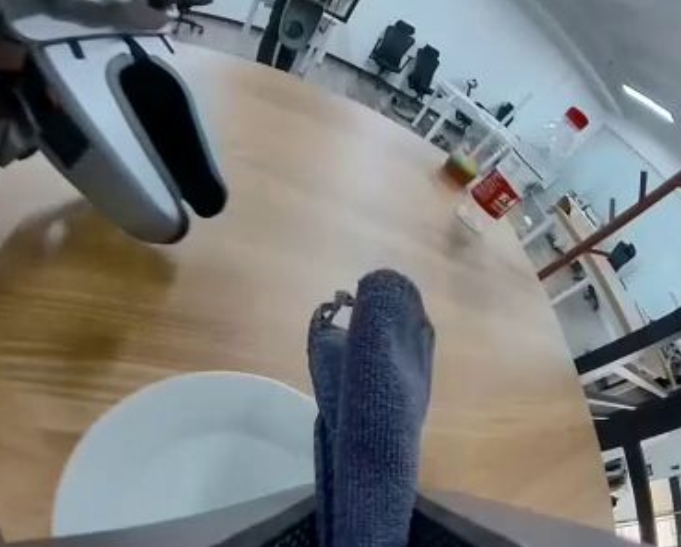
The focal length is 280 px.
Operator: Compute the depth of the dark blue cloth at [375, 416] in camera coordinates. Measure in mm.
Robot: The depth of the dark blue cloth at [375, 416] is 69 mm.
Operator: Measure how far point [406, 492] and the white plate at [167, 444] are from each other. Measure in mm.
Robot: The white plate at [167, 444] lies at a distance from point [406, 492] of about 109 mm.
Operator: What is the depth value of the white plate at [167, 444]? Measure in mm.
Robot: From the lens, the white plate at [167, 444] is about 101 mm away.
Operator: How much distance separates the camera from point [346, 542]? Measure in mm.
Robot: The distance from the camera to point [346, 542] is 50 mm.
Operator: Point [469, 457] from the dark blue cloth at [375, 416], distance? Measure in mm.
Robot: The straight-line distance between point [469, 457] and the dark blue cloth at [375, 416] is 159 mm.
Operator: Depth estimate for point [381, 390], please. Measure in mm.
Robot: Measured from the camera, point [381, 390] is 72 mm away.
